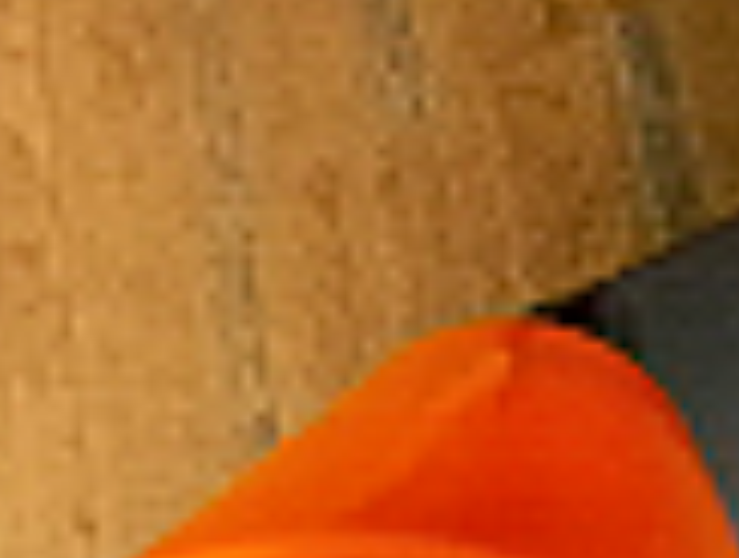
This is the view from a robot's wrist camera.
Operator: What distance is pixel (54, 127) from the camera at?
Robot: 63.8 in
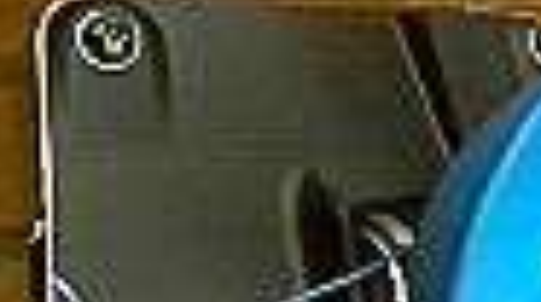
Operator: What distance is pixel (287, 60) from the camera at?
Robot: 20.9 in
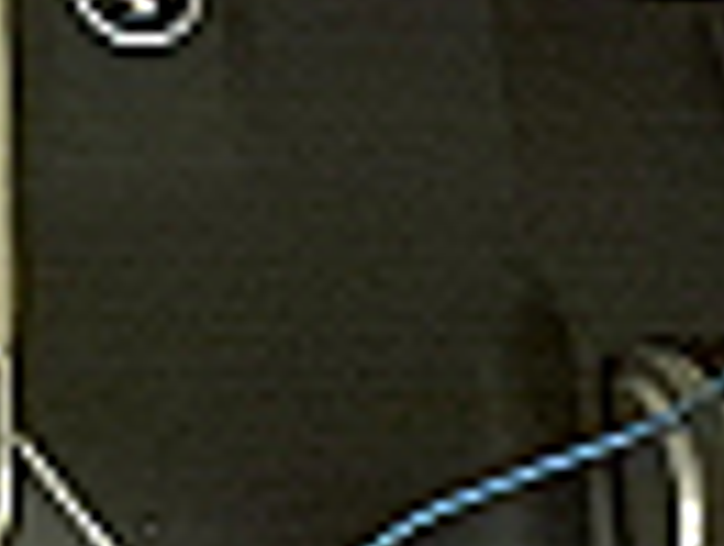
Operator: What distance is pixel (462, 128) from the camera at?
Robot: 19.7 in
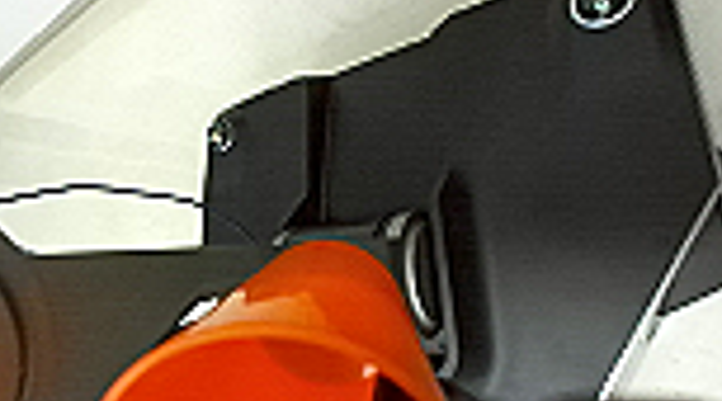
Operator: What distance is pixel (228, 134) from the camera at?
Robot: 26.9 in
